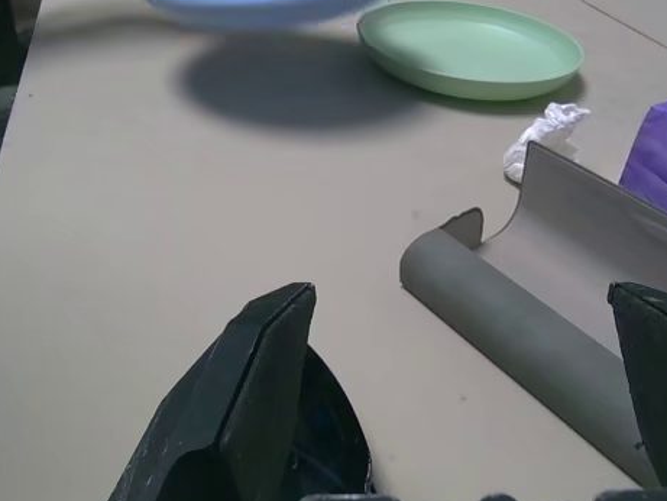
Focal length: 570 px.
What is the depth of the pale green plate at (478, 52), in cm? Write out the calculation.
True size ≈ 18.6 cm
Edges: (359, 33), (578, 69)
Size in pixels = sqrt((578 - 359)^2 + (69 - 33)^2) = 222 px
Depth = focal length * true size / size in pixels = 570 * 18.6 / 222 = 47.8 cm
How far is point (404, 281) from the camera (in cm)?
26.2
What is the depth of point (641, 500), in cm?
6.2
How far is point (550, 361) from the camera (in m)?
0.210
